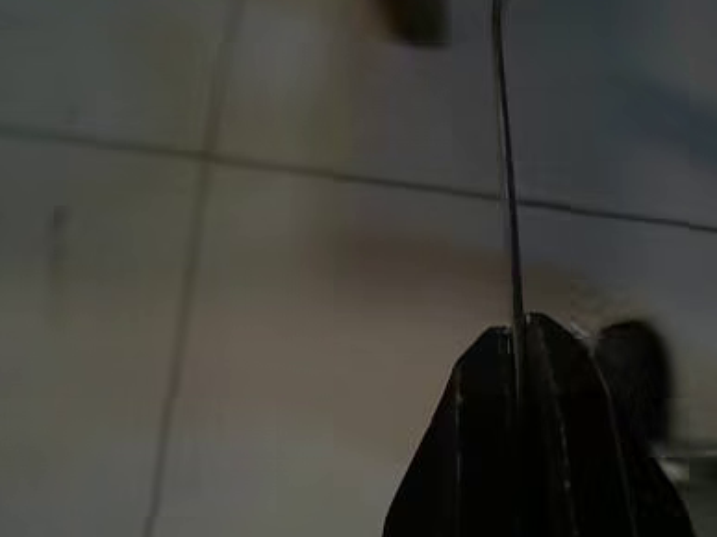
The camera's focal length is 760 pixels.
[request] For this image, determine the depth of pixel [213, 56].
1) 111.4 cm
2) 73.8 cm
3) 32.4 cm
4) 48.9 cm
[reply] 2
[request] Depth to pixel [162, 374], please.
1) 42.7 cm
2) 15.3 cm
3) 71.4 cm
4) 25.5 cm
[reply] 3
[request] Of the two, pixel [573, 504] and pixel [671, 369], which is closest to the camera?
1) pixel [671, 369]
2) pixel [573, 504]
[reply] 2
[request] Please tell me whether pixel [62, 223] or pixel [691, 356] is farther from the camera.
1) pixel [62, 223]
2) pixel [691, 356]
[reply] 1
